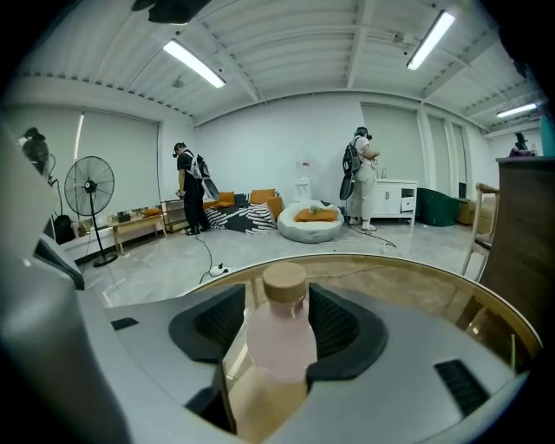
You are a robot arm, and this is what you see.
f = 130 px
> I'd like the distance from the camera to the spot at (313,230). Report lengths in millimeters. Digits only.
1430
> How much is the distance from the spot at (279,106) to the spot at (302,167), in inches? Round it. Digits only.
60
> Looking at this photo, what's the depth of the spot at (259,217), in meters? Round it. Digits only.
2.11
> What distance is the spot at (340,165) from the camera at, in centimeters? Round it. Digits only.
220
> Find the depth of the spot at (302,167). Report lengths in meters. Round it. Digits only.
2.14
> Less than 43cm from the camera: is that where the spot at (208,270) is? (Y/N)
N
